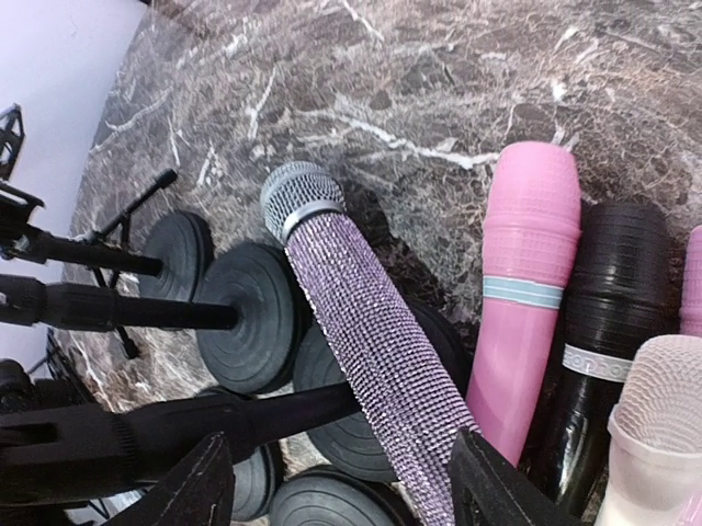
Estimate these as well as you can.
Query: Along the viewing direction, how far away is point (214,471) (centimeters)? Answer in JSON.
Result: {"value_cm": 7.2}
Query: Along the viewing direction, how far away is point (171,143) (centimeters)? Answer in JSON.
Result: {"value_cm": 37.7}
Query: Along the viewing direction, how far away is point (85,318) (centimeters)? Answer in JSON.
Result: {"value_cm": 15.7}
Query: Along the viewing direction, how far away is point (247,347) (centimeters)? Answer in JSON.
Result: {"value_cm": 24.3}
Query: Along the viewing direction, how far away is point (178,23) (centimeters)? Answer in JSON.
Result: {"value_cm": 44.7}
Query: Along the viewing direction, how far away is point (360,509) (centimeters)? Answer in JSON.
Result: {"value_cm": 18.3}
